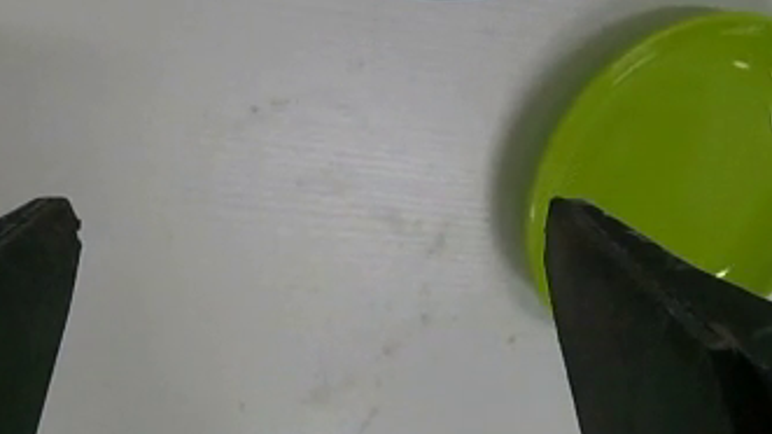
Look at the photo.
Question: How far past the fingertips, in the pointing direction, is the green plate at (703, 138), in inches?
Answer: About 5.8 inches

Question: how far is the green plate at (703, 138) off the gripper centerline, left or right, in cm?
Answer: 15.5 centimeters to the right

